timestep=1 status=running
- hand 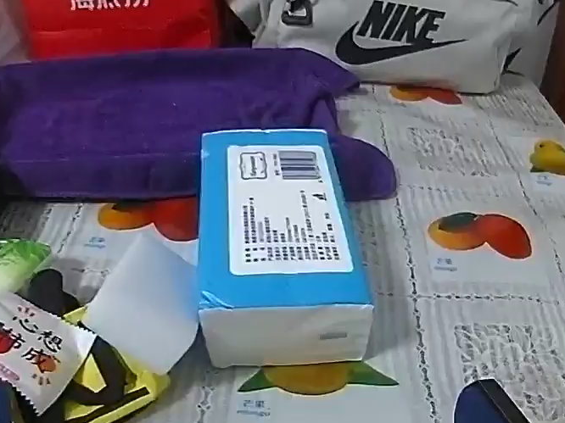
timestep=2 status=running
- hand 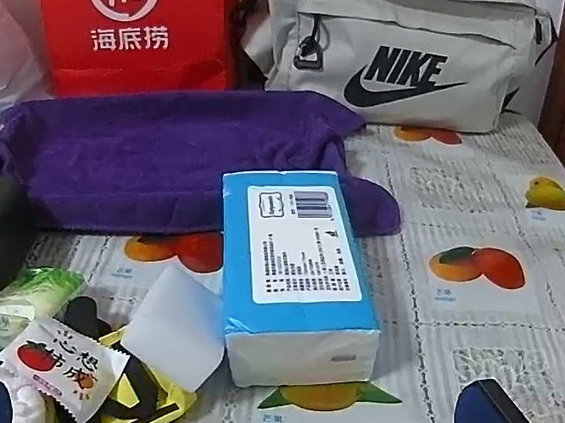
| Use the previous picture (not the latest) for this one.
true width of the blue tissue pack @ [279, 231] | 8.7 centimeters. |
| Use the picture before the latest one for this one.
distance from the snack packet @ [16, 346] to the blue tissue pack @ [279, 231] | 15.3 centimeters. |
